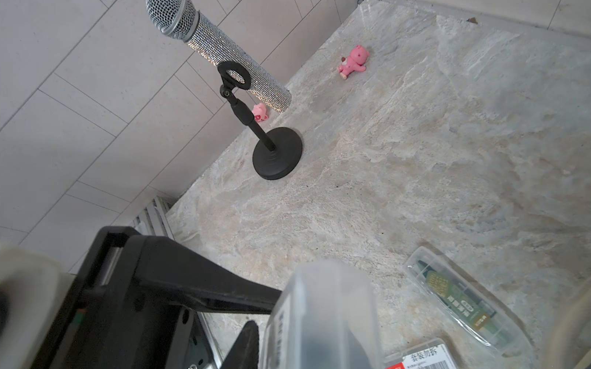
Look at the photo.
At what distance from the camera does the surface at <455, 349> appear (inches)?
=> 11.5 inches.
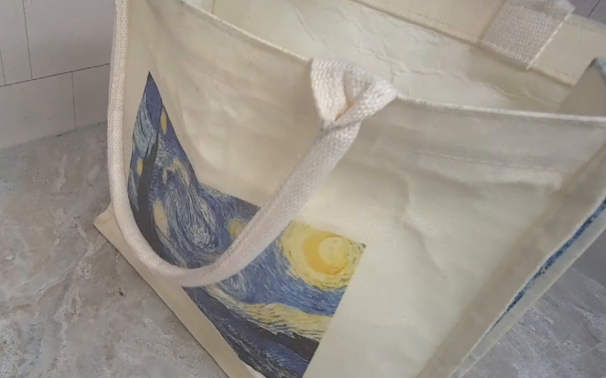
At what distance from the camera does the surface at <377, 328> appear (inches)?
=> 10.6 inches.
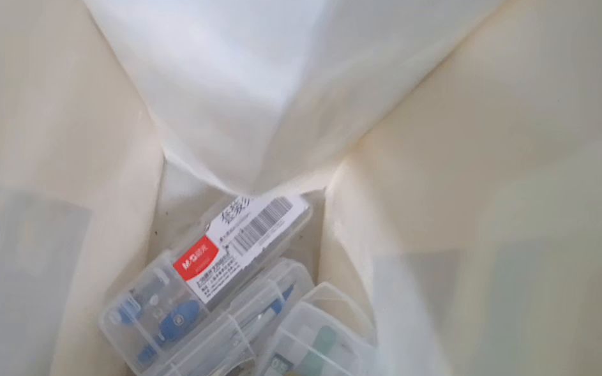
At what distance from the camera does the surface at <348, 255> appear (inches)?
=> 9.1 inches.
